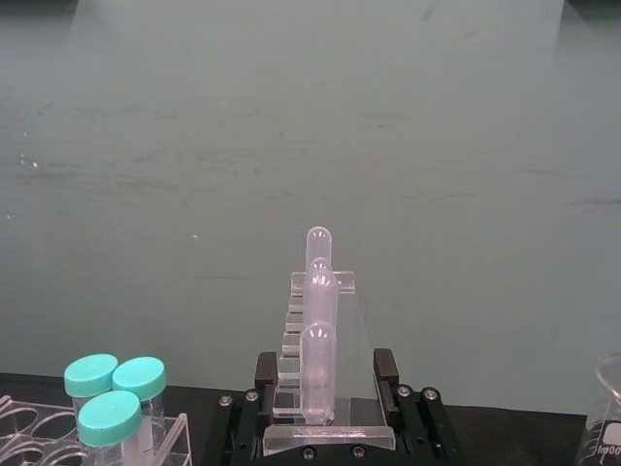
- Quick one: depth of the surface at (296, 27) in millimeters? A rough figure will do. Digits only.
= 634
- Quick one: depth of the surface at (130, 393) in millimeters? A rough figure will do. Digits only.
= 244
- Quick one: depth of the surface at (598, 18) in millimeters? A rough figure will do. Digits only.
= 590
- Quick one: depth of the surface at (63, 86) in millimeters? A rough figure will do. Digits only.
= 705
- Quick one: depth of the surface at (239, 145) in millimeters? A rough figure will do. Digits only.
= 705
